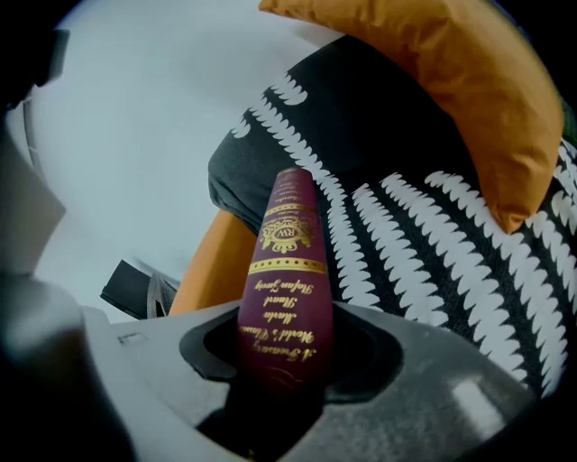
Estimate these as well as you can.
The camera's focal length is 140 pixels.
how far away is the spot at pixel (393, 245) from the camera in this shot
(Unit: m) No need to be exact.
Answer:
It's 0.16 metres away.
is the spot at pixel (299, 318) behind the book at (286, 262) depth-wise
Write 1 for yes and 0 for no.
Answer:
0
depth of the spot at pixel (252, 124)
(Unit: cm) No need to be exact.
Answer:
It's about 24 centimetres away.
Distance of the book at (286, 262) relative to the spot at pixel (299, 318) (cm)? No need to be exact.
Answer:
Estimated: 4 centimetres.
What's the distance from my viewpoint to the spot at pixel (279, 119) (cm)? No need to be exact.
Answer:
Close to 22 centimetres.
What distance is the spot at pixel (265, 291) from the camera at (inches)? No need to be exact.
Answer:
Looks like 3 inches.
